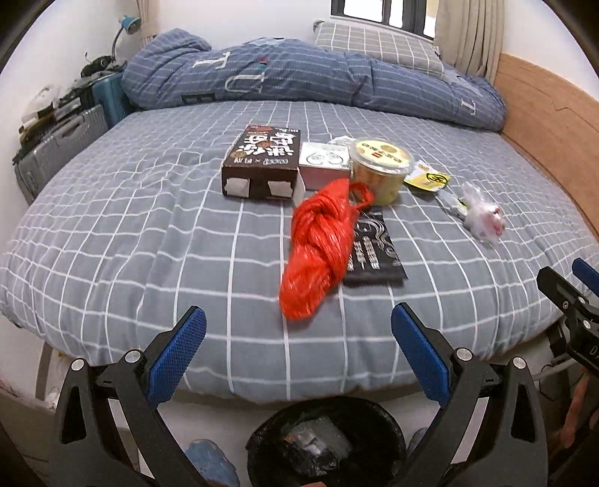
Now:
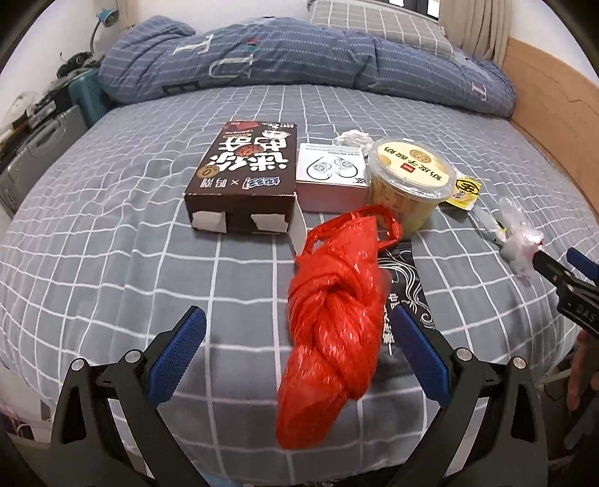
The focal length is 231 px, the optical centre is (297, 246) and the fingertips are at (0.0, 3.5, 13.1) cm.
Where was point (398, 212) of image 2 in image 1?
[371, 186]
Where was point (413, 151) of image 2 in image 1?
[383, 146]
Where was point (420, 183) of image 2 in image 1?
[385, 164]
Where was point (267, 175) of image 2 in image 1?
[279, 158]
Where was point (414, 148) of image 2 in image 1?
[385, 144]
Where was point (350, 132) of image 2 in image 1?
[341, 137]
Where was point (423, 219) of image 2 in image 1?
[392, 193]
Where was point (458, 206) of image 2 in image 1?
[424, 188]
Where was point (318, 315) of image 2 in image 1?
[310, 225]
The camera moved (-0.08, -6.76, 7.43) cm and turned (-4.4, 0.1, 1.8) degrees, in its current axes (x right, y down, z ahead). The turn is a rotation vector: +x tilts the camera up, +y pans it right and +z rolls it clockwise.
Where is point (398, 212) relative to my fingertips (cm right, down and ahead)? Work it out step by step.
Match in image 1: (371, 186)
Lens distortion: small
Without the rotation = (371, 186) rotated by (4.4, -0.1, -1.8) degrees = (370, 164)
Shift in y = 164 - 212 = -48 px
Pixels from centre = 164 - 246 = -82 px
Depth = (focal length · move down - pixels from centre · move ahead) / shift = (231 · (-6.76) - (-82) · 7.43) / (-48) = (-1561.56 - (-609.26)) / (-48) = -952.3 / (-48) = 19.8 cm
Right of the camera ≈ 9.4 cm
Down from the camera ≈ -3.1 cm
Offset = (right, down, depth) - fingertips = (9.4, -3.1, 19.8) - (0.0, 3.5, 13.1) = (9.4, -6.6, 6.7) cm
Between the fingers? no
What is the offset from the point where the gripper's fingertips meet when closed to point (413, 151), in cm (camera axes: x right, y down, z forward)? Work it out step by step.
Match in image 1: (383, 146)
Lens distortion: too large to triangulate
Depth ≈ 19.2 cm
Right of the camera ≈ 11.3 cm
Down from the camera ≈ -9.3 cm
Offset = (right, down, depth) - fingertips = (11.3, -9.3, 19.2) - (0.0, 3.5, 13.1) = (11.3, -12.8, 6.1) cm
Between the fingers? no
